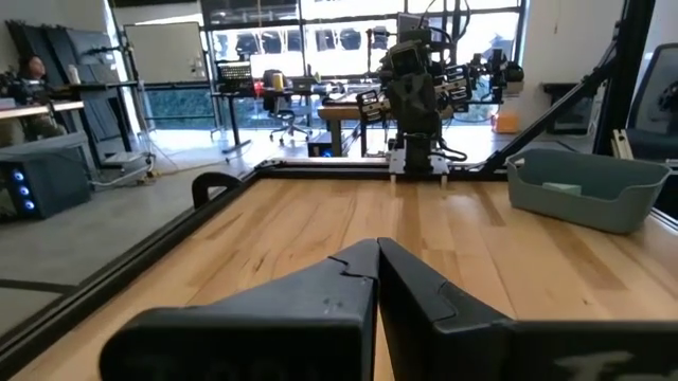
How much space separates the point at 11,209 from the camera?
287.9 centimetres

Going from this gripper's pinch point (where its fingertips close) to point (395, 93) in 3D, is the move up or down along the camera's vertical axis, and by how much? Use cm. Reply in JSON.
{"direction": "up", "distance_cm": 18.4}

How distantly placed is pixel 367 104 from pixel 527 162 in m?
0.33

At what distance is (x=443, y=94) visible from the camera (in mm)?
584

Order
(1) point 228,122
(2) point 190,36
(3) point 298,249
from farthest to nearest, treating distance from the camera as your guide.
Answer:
(1) point 228,122, (2) point 190,36, (3) point 298,249

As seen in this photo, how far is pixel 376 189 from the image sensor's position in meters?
0.71

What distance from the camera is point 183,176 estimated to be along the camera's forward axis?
389.8cm

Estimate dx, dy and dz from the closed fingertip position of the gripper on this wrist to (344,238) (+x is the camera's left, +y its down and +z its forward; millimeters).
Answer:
(6, 48, 405)

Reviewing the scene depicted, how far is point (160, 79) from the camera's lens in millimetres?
4273

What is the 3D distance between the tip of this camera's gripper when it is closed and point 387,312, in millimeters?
26

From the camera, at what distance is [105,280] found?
1.344 feet

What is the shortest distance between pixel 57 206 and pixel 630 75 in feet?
12.62

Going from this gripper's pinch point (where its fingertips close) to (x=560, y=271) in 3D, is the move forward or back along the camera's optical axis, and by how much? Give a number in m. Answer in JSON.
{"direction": "forward", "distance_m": 0.302}

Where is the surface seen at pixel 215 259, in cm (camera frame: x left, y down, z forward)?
(17.6, 9.1, 47.4)

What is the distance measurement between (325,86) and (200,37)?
5.373 ft

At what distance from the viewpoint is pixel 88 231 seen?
8.649ft

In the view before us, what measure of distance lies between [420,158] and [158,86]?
15.155 ft

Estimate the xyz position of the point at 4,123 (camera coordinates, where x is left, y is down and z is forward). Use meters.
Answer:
(2.868, -0.602, 2.890)

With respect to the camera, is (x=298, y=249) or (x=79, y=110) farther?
(x=79, y=110)

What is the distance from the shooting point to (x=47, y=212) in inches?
113.63

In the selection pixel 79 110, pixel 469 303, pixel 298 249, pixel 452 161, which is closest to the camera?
pixel 469 303

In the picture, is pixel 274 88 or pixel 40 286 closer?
pixel 40 286

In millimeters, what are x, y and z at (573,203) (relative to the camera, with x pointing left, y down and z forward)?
(-348, 15, 513)

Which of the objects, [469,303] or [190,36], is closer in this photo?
[469,303]

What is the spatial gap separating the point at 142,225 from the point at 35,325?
2.66 meters

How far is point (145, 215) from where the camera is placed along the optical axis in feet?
9.46

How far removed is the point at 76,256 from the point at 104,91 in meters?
2.18
